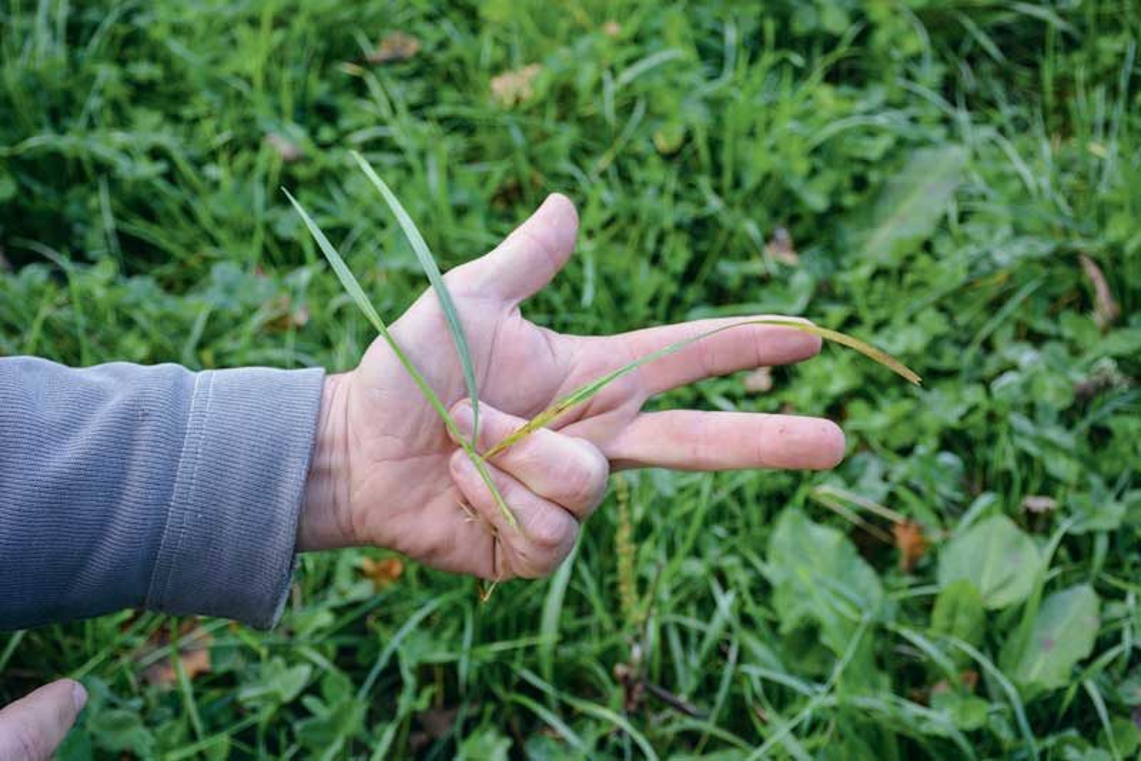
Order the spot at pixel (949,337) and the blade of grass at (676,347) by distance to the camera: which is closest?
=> blade of grass at (676,347)
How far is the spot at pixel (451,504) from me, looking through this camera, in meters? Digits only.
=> 0.659
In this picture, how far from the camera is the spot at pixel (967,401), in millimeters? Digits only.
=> 835
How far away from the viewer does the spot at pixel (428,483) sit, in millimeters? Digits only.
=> 659
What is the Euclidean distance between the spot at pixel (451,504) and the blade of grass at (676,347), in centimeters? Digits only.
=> 11.8
